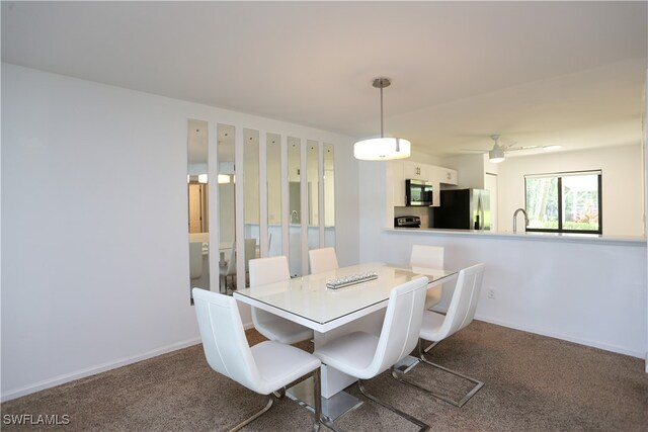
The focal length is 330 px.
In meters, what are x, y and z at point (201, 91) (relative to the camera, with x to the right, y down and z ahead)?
(-1.08, -1.11, 2.89)

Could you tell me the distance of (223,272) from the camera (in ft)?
11.4

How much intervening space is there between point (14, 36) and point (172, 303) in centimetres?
224

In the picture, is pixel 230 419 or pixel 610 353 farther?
pixel 610 353

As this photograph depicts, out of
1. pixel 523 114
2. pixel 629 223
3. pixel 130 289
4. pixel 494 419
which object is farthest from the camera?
pixel 629 223

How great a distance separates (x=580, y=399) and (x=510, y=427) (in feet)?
2.23

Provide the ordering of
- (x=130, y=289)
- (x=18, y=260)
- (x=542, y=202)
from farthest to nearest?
(x=542, y=202)
(x=130, y=289)
(x=18, y=260)

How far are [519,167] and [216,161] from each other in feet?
20.0

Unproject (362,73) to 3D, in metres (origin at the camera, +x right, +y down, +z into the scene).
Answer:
(0.30, -1.11, 2.52)

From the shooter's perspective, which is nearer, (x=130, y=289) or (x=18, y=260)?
(x=18, y=260)

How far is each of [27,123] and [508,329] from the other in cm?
464

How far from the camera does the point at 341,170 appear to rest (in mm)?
4684

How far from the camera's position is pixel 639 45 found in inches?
83.2

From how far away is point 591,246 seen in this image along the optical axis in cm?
303

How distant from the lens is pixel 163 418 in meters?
2.06

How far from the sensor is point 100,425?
2.00 meters

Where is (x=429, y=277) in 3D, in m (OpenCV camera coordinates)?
(0.86, 0.50, 2.66)

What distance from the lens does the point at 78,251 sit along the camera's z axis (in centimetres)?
257

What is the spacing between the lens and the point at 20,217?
2332 millimetres

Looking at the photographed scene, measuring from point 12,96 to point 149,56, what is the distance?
1040 millimetres

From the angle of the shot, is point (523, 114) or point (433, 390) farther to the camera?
point (523, 114)

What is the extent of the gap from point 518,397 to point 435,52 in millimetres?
2403

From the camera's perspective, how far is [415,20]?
6.03 ft
